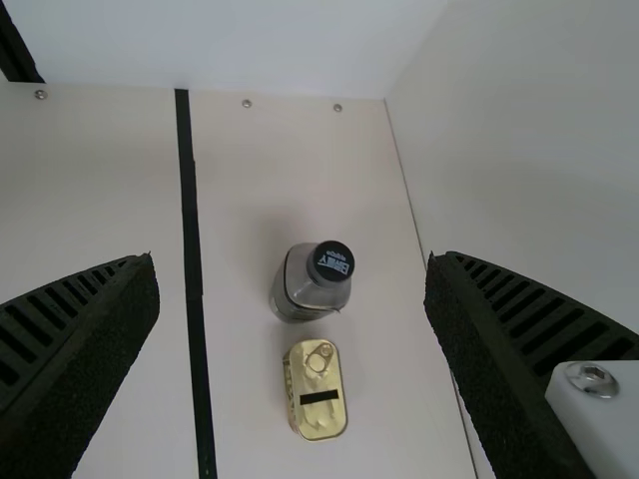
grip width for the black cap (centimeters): 3.6
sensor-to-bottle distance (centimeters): 35.0
